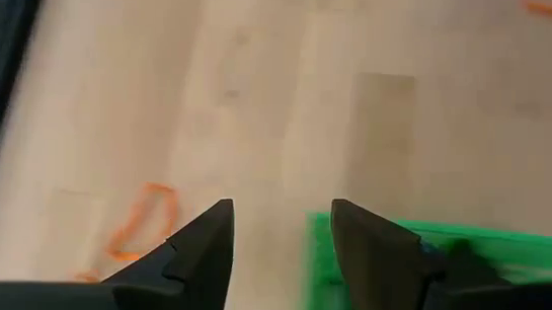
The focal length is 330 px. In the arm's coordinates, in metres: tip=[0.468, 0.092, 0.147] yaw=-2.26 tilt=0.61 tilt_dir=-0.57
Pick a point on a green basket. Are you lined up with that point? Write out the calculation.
Green basket: at (532, 258)
Going straight down, the gripper lands at: (285, 235)
Error right in the image ≈ 0.149 m
Error up in the image ≈ -0.016 m
Image right, in the arm's axes = (cos(yaw), sin(yaw)) = (cos(-2.26), sin(-2.26)) = (-0.636, -0.772)
Image up, in the arm's axes = (-sin(yaw), cos(yaw)) = (0.772, -0.636)
Move = error right × image right + error up × image up = 0.149 × (-0.636, -0.772) + (-0.016) × (0.772, -0.636) = (-0.107, -0.105) m
Goal = tip + move = (0.468, 0.092) + (-0.107, -0.105) = (0.361, -0.013) m
Length of the move = √((-0.107)² + (-0.105)²) = 0.150 m
Lined up (within 0.02 m)? 0.150 ≥ 0.02, so no
